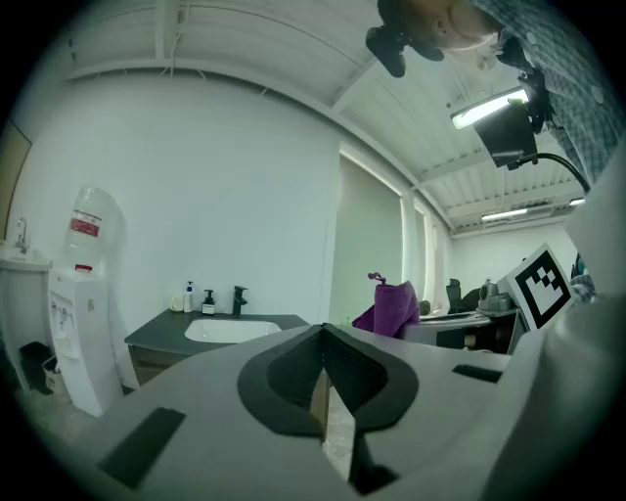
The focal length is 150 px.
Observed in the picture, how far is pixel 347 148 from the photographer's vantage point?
157.8 centimetres

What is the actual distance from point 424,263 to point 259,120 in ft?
11.62

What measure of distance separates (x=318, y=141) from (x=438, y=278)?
384.6 cm

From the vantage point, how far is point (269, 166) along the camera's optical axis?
3.407ft

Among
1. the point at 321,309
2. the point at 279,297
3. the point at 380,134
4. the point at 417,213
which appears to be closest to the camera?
the point at 279,297

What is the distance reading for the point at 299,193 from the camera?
1.15 m

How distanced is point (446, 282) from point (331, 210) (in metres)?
4.06

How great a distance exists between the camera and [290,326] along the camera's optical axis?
2.566 ft

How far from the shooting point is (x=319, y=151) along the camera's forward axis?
51.51 inches

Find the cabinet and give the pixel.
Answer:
[176, 344]

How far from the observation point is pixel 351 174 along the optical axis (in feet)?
5.54

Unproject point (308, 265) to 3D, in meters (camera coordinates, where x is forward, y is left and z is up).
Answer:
(1.137, 0.068, -0.119)

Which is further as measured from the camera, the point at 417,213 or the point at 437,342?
the point at 417,213

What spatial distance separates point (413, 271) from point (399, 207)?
1.11 m

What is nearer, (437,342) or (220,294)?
(437,342)

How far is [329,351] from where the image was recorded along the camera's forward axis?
9.3 centimetres

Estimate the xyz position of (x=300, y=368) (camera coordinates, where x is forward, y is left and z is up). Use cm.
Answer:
(7.6, 1.0, -7.2)

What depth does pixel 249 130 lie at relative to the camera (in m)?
0.97
